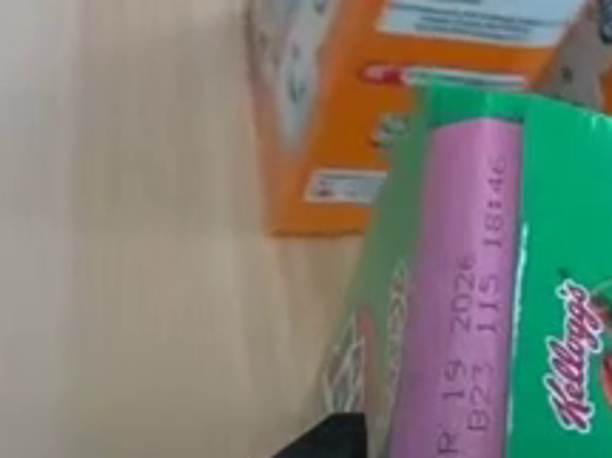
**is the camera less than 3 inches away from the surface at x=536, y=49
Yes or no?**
no

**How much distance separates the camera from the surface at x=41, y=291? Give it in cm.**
21.8 centimeters

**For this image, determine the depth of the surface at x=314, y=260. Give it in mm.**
236 millimeters

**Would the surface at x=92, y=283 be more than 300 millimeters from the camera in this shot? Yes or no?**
no

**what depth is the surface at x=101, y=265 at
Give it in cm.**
22.4 centimeters

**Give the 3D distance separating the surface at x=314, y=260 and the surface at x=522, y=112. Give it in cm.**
13.3 centimeters

